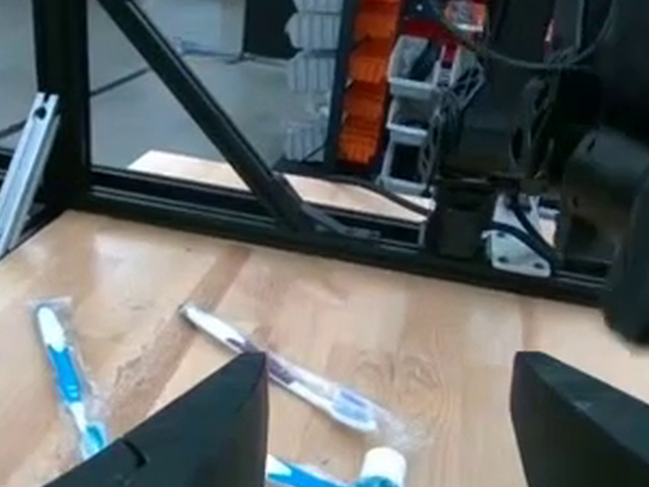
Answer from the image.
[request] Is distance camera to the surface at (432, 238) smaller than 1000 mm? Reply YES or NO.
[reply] YES.
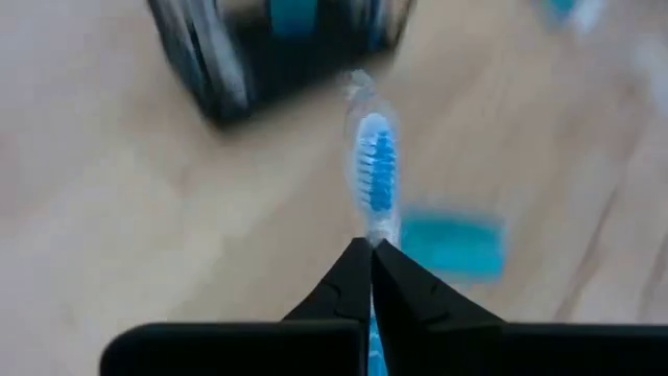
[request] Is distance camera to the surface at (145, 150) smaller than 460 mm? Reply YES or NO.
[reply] YES.
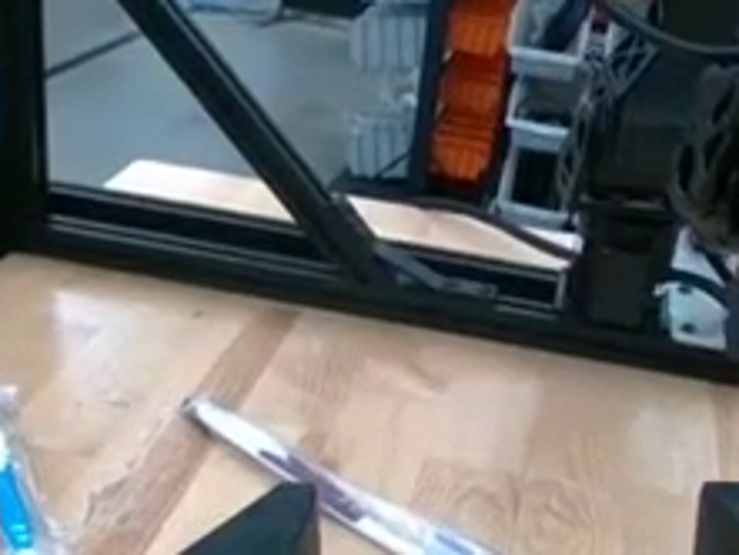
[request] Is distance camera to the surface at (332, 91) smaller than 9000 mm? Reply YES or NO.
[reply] YES.
